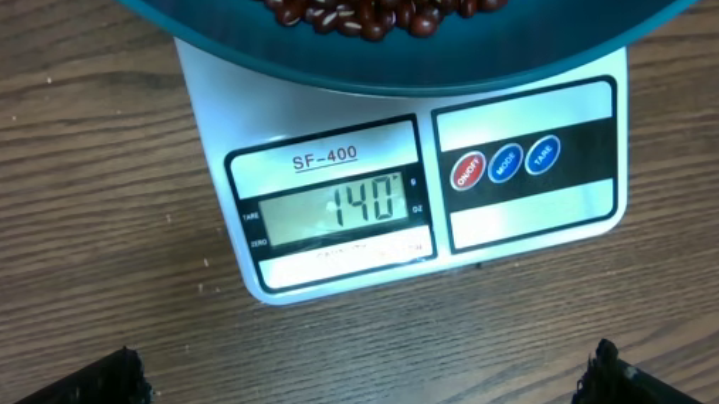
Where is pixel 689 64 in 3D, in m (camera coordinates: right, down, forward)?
(0.137, -0.057, 0.187)

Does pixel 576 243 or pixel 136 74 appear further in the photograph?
pixel 576 243

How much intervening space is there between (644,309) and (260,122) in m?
0.187

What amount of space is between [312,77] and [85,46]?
5.36 inches

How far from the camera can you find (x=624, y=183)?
0.176 meters

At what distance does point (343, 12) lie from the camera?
13.1 centimetres

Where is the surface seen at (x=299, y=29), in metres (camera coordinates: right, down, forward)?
(-0.016, -0.048, 0.130)

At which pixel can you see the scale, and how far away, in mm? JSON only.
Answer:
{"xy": [528, 221], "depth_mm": 178}

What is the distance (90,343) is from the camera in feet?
0.632

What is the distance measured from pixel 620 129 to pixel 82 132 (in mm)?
204

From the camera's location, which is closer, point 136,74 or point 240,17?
point 240,17

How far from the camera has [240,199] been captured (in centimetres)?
16.8

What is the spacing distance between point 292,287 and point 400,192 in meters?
0.055

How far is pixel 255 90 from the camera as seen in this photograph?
0.159 meters

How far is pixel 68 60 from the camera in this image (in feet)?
0.571

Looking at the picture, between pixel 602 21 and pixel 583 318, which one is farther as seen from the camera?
pixel 583 318

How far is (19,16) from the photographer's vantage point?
171mm

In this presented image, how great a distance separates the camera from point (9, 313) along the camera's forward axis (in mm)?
189
